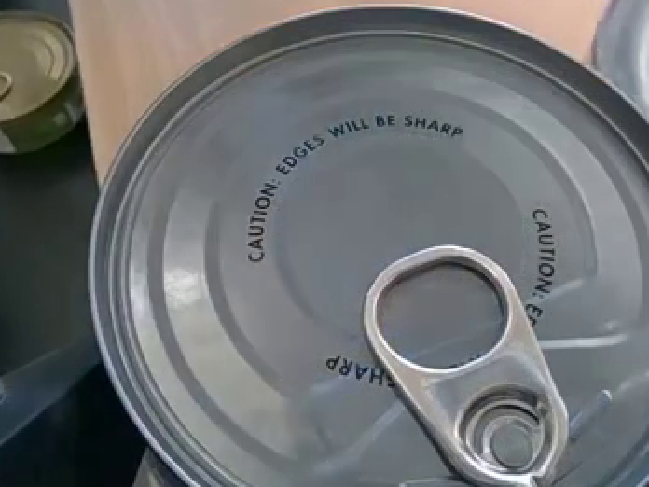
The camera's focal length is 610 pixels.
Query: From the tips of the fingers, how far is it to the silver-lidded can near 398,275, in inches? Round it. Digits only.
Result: 1
